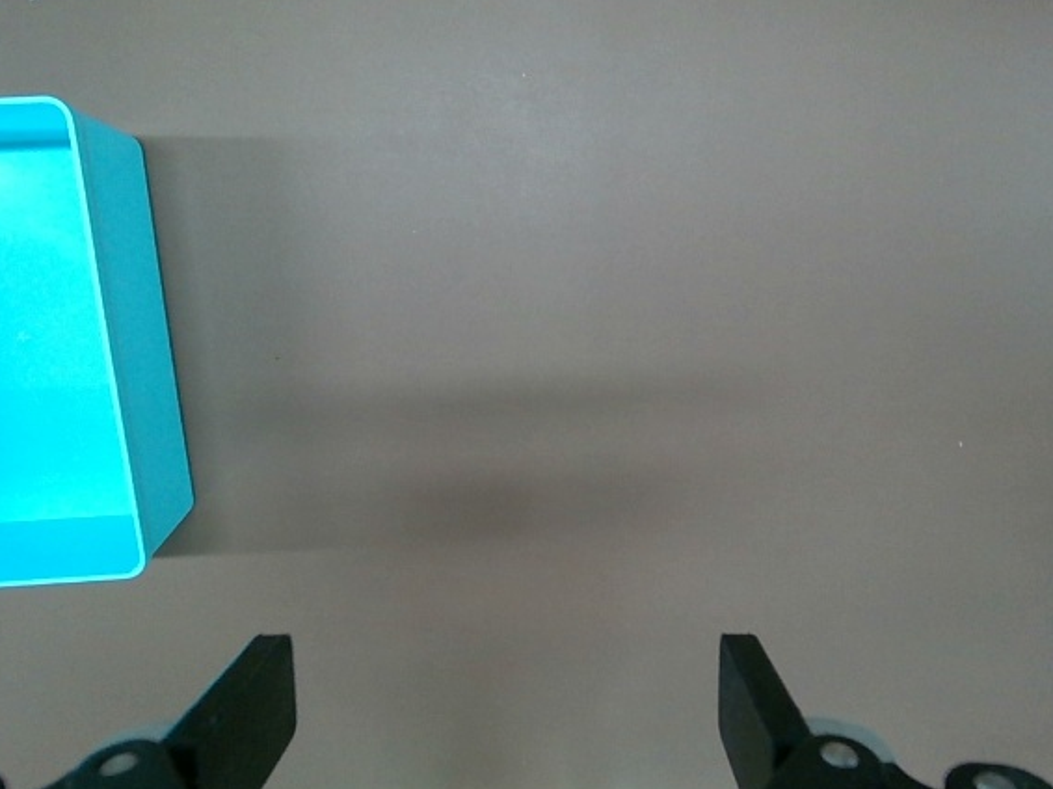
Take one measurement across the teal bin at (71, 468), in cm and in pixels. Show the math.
Physical size ≈ 32.4 cm
Edge pixels: (73, 110), (73, 581)
Apparent size = 581 − 110 = 471 px
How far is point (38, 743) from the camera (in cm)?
64.2
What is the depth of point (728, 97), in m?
0.558
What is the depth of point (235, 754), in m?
0.123
